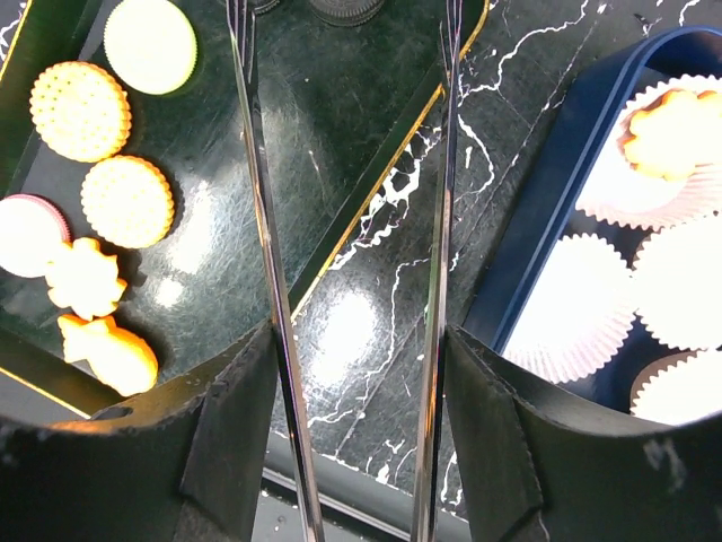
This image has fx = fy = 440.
Which side edge, left or right, could the orange cookie at pixel (676,129) reach with the shorter sideways trip?
Answer: right
To group a napkin with the blue box at pixel (542,203), which side of the photo, left or right, should it be placed on?
Answer: right
